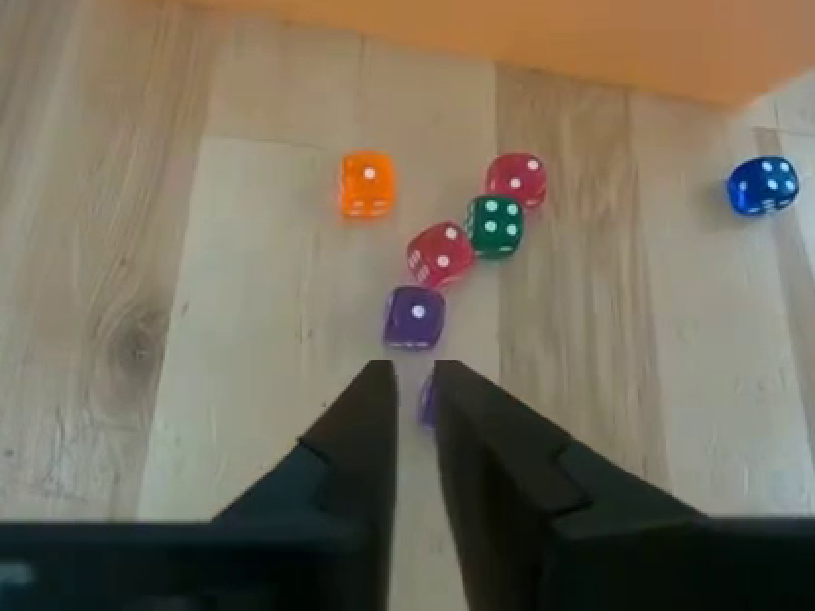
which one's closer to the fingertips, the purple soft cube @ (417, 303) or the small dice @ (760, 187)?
The purple soft cube

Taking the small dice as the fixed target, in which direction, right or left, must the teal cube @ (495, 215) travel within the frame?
Right

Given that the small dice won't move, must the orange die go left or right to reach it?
Right

